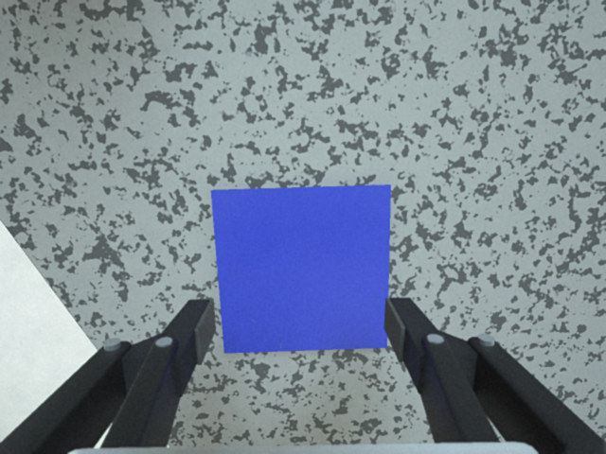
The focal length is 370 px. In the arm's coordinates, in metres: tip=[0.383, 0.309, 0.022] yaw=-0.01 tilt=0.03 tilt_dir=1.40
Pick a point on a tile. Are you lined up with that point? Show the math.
Tile: pixel (302, 267)
Where the gripper would land: (299, 267)
Error right in the picture: about 0.002 m
Error up in the picture: about 0.000 m
Picture right, in the arm's axes = (cos(yaw), sin(yaw)) = (cos(-0.01), sin(-0.01)) = (1.000, -0.010)
Picture up, in the arm's axes = (-sin(yaw), cos(yaw)) = (0.010, 1.000)
Move = error right * picture right + error up * picture up = 0.002 * (1.000, -0.010) + 0.000 * (0.010, 1.000) = (0.002, 0.000) m
Target = tip + move = (0.383, 0.309) + (0.002, 0.000) = (0.385, 0.309) m
Distance to move = sqrt(0.002^2 + 0.000^2) = 0.002 m
Lined up (within 0.02 m)? 0.002 < 0.02, so yes
